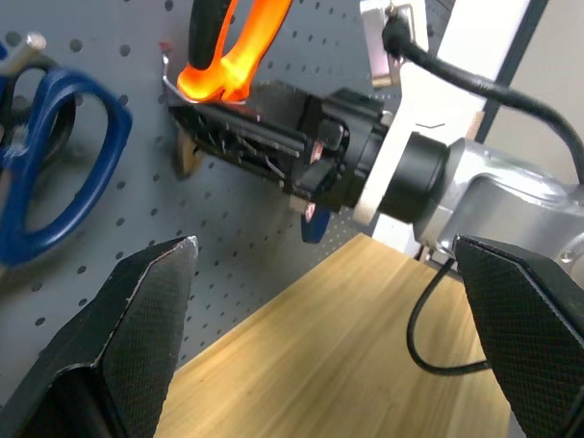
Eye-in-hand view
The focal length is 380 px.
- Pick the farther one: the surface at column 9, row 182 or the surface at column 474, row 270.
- The surface at column 9, row 182
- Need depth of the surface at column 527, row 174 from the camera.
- Around 170 millimetres
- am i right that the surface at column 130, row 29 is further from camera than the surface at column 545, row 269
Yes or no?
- Yes
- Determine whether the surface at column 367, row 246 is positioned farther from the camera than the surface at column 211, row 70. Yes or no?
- Yes
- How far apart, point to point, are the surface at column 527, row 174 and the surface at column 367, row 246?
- Around 483 millimetres
